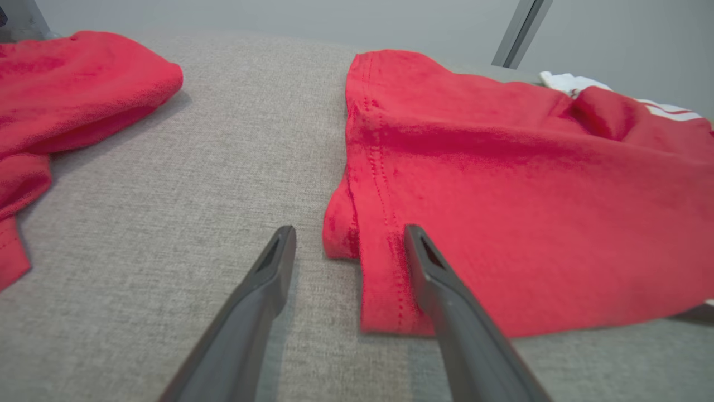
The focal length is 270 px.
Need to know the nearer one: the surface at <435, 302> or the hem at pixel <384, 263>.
The surface at <435, 302> is the nearer one.
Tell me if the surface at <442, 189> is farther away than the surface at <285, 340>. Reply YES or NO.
YES.
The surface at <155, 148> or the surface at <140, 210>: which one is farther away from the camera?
The more distant is the surface at <155, 148>.
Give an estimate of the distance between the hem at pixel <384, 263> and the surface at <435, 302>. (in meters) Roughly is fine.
~0.03 meters
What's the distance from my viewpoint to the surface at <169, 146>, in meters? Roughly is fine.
That's 0.15 meters.
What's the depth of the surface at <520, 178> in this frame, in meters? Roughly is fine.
It's about 0.14 meters away.
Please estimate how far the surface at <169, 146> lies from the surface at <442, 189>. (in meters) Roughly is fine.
Close to 0.15 meters.
